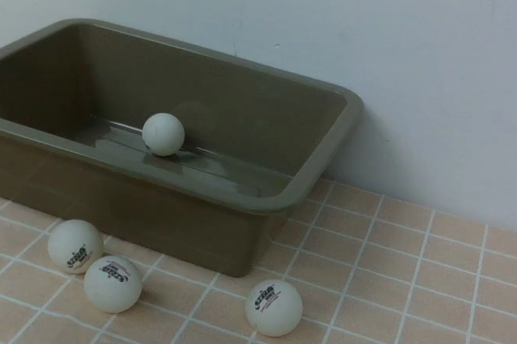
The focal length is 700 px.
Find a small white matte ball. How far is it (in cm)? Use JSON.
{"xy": [113, 279], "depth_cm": 47.4}
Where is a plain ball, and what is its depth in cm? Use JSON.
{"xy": [161, 128], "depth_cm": 65.1}
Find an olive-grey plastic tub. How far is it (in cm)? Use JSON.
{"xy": [51, 103], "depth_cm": 66.8}
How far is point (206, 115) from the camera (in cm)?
67.5
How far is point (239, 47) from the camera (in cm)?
65.2
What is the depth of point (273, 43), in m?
0.636
